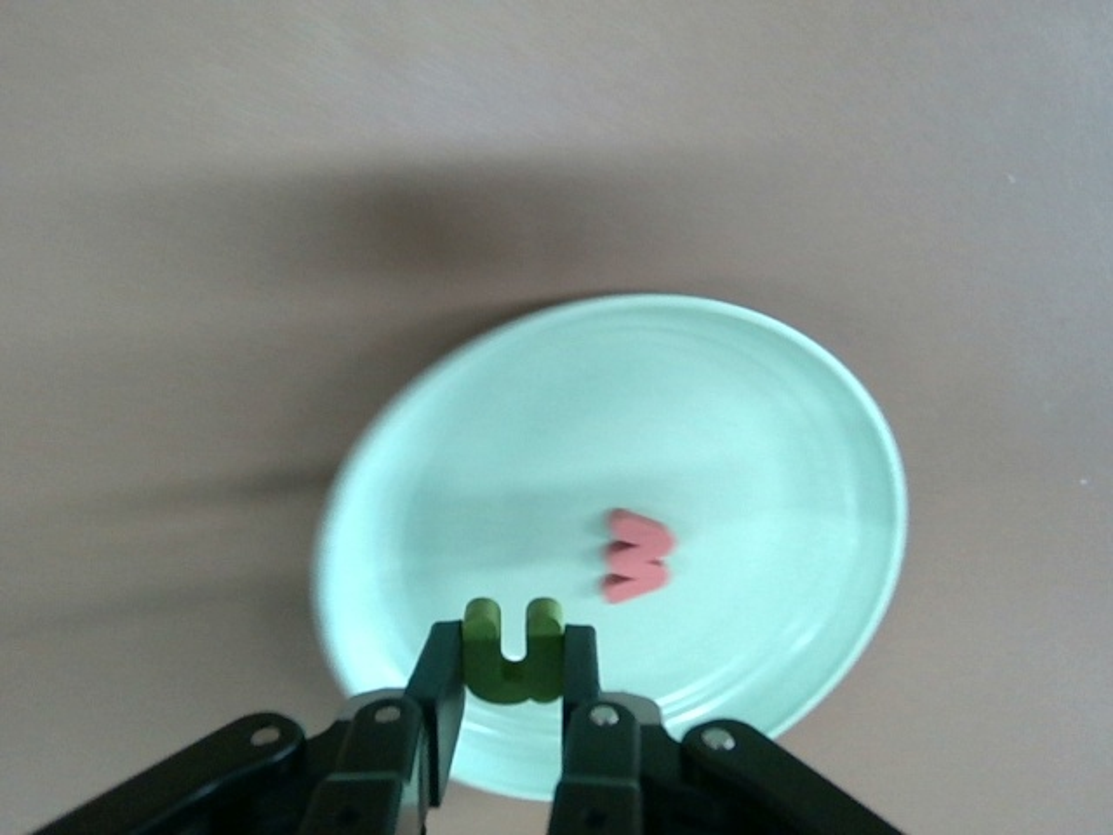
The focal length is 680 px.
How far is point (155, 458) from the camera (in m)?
0.212
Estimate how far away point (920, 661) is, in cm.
29.4
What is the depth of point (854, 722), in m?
0.303
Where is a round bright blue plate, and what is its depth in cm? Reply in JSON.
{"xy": [689, 413], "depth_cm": 22.7}
